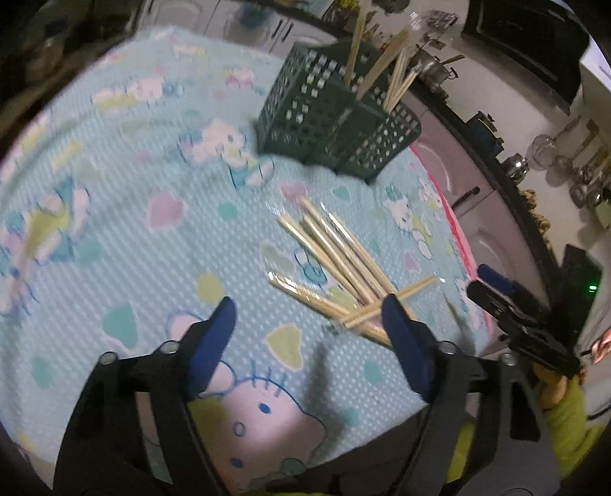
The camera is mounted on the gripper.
<question>How far does pixel (381, 178) lie from the point of view of this shot?</question>
<answer>Around 350mm.</answer>
<question>How far does pixel (236, 411) lie from the point of view of this shot?</question>
<answer>Around 106mm.</answer>
<question>How far does pixel (165, 180) lie from the point of view of this shot?</question>
<answer>Around 159mm.</answer>
<question>How far does pixel (393, 257) lie from the point of view of this shot?</question>
<answer>Around 257mm.</answer>
<question>How far does pixel (396, 242) lie from the point of view of this shot?</question>
<answer>Around 277mm.</answer>
<question>How far does pixel (322, 283) lie from the point of view of this shot?</question>
<answer>Around 186mm.</answer>
<question>depth from camera for pixel (476, 324)</question>
<answer>Its depth is about 296mm.</answer>
